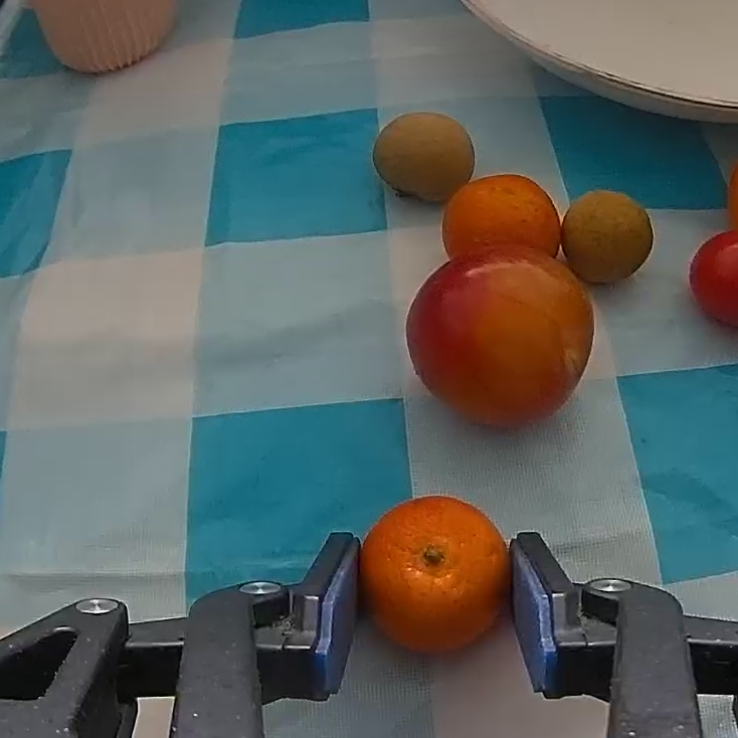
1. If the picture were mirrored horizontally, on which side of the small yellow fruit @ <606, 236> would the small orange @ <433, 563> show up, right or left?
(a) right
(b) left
a
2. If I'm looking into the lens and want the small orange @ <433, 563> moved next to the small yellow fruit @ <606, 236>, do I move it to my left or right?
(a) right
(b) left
b
